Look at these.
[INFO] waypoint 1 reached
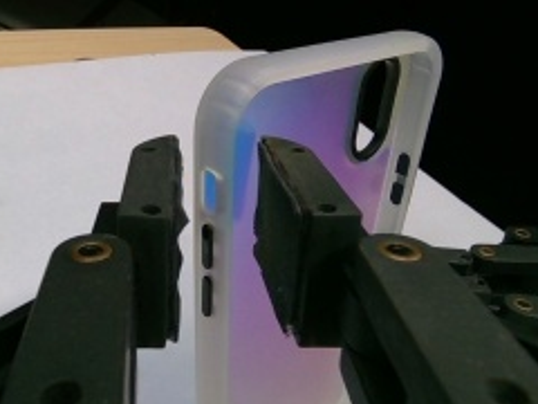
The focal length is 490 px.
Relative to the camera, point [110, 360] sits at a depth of 0.048 m.
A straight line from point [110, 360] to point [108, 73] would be 0.429 m long.
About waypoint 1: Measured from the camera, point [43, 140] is 0.332 m away.
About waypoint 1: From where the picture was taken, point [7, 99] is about 0.345 m away.
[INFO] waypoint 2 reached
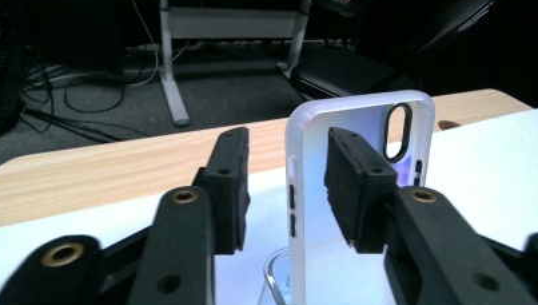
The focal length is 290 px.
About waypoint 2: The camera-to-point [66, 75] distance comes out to 1.451 m.
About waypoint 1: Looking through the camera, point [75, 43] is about 0.476 m away.
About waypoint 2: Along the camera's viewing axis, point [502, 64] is 1.001 m out.
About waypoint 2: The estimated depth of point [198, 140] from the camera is 0.316 m.
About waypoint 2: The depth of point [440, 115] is 0.444 m.
